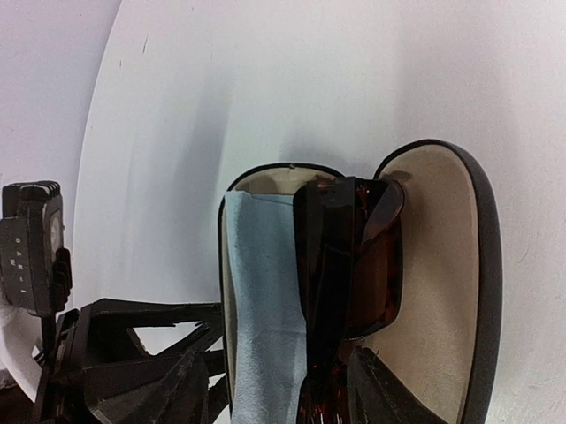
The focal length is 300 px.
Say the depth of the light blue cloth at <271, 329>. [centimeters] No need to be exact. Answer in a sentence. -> That's 11 cm.
